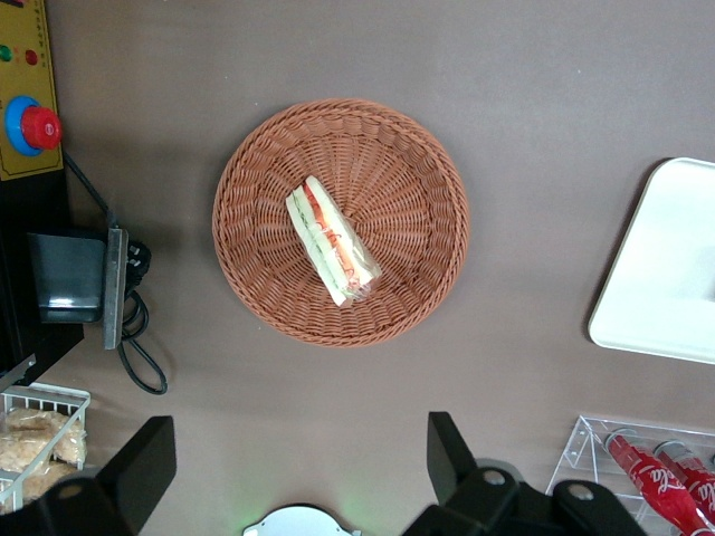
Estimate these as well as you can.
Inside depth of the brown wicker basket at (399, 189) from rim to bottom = 0.041 m
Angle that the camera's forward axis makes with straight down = 20 degrees
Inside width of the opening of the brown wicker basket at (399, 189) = 0.275 m
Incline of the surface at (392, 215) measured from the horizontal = 6 degrees
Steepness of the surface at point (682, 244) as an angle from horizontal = 0 degrees
